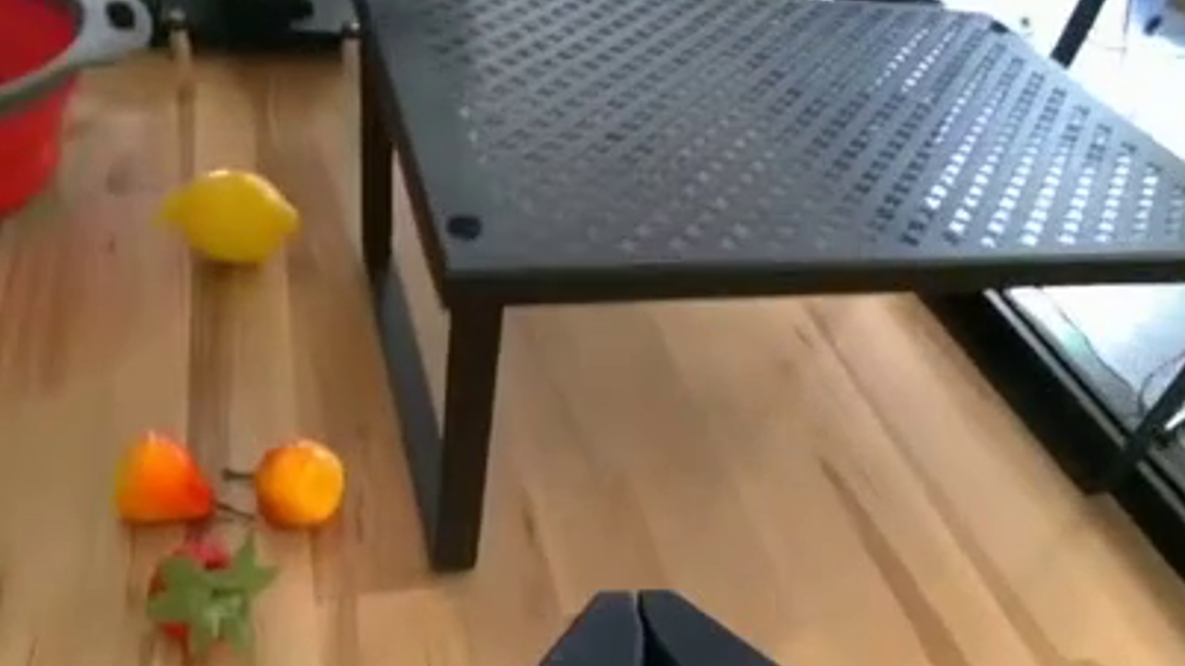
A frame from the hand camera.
width across the small orange fruit @ (299, 470):
3.1 centimetres
the small orange fruit @ (299, 470) camera range:
34.6 centimetres
the yellow lemon @ (228, 210) to the small orange fruit @ (299, 470) straight line:
15.8 centimetres
